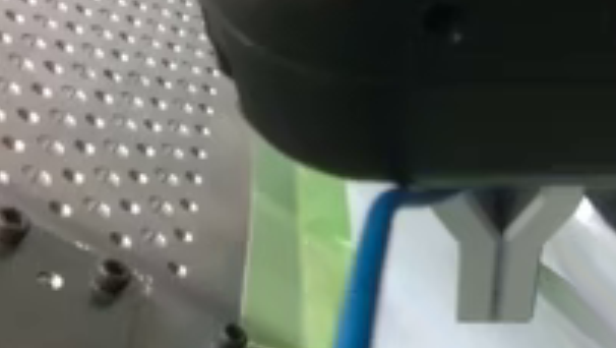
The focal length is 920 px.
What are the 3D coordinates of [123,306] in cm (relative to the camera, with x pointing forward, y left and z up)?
(26.9, 5.2, -3.8)

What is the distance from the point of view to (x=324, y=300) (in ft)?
1.141

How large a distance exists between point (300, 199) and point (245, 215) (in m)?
0.045

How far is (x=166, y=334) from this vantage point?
278 millimetres

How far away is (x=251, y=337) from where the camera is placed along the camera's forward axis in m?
0.302

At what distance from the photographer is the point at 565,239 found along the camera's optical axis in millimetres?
674

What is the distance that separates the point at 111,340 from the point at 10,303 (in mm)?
27

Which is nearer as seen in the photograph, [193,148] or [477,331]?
[193,148]

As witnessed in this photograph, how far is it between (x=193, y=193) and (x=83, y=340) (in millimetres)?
108

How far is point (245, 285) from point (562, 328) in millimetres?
258

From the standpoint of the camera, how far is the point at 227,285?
316 mm

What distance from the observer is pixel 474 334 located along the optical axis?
1.349ft

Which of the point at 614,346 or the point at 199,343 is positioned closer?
the point at 199,343

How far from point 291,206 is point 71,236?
0.121m

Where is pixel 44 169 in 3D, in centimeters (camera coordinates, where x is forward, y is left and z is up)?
(30.6, 8.2, 0.1)

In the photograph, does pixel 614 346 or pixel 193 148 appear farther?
pixel 614 346

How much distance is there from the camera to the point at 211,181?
366mm

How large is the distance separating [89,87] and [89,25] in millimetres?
49

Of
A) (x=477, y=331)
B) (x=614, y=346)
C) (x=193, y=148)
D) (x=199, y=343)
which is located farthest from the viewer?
(x=614, y=346)

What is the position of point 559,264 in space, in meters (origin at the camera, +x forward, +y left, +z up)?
(0.598, -0.166, -0.059)

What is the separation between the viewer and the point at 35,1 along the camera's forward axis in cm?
39.1

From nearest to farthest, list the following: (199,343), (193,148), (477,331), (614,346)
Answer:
(199,343)
(193,148)
(477,331)
(614,346)

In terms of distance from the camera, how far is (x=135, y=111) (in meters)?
0.372
